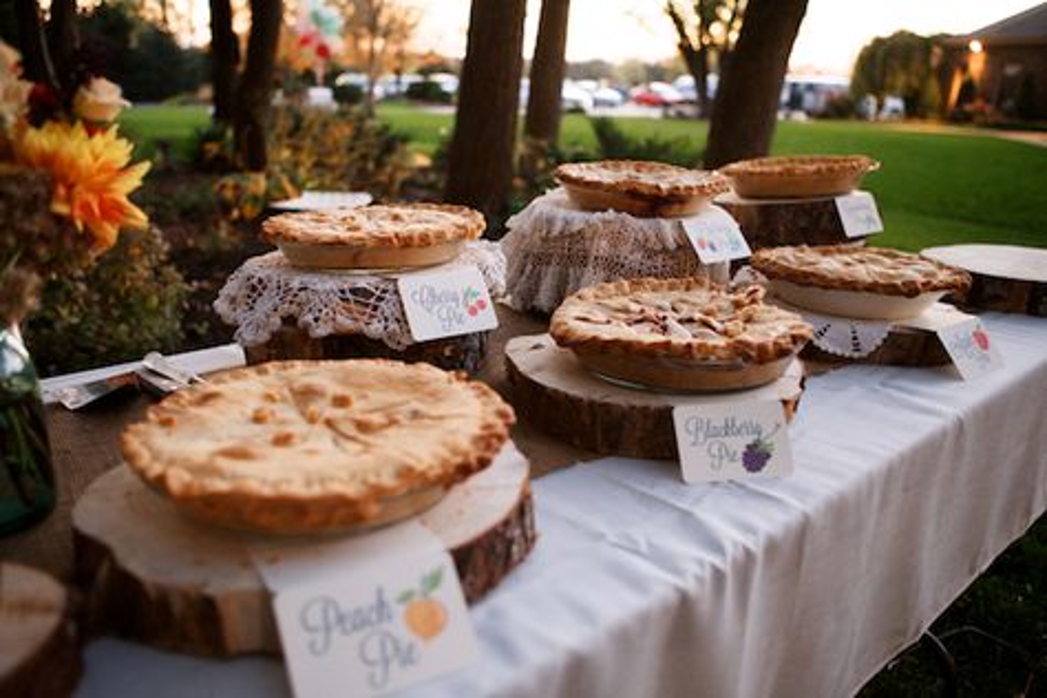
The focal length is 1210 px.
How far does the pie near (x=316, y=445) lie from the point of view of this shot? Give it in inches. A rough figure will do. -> 34 inches.
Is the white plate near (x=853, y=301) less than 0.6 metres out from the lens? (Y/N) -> N.
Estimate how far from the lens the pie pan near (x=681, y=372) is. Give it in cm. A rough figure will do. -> 106 centimetres.
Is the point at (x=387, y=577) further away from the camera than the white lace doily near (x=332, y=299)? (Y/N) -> N.
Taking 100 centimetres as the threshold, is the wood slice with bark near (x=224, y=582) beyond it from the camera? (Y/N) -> N.
